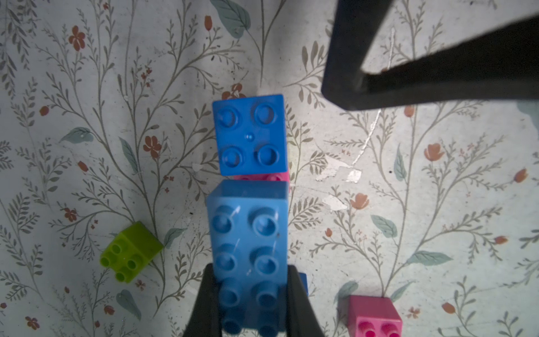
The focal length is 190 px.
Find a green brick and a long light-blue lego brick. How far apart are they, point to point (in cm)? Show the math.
Green brick: pixel (135, 246), depth ≈ 14.9 cm
Long light-blue lego brick: pixel (248, 205), depth ≈ 6.9 cm
Gap across the image ≈ 10.7 cm
Depth gap = 14.9 − 6.9 = 8.0 cm
Total distance = √(gap across the image² + depth gap²) = √(10.7² + 8.0²) = 13.4 cm
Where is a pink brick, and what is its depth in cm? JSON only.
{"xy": [375, 320], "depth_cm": 13.7}
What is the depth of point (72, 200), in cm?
17.0
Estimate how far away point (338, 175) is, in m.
0.14
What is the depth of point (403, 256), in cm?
14.5
